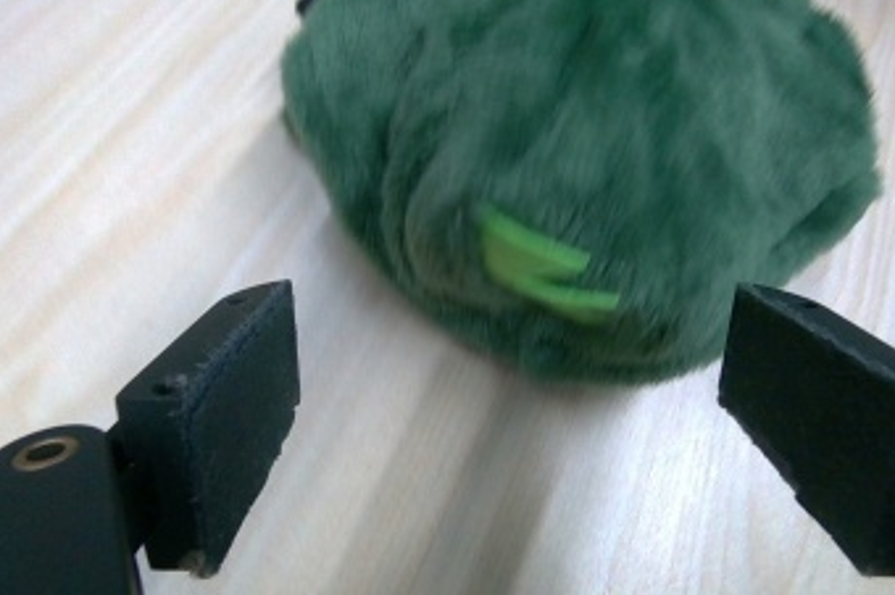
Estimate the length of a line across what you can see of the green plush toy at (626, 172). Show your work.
Actual size ≈ 13.3 cm
Endpoints: (319, 172), (875, 172)
Size in the image = 875 - 319 = 556 px
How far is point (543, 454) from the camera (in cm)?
14.8
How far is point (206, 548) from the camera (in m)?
0.068
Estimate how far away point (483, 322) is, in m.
0.137
